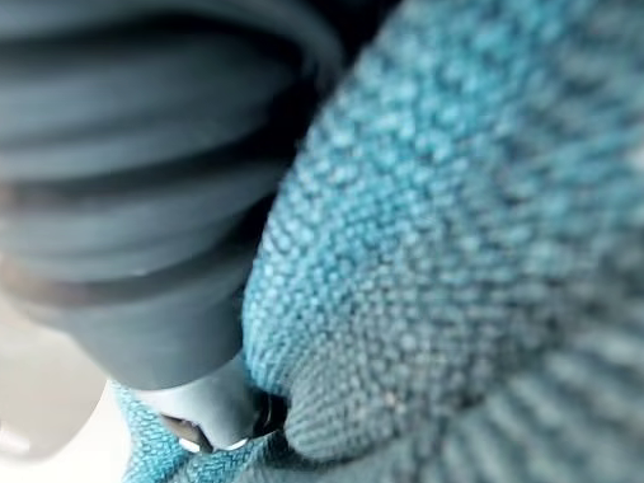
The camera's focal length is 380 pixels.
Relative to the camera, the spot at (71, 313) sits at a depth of 6.2 cm.
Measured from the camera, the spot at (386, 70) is 5.2 cm away.
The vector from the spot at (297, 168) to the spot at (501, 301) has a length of 3.5 cm.
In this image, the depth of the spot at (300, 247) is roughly 6.2 cm.
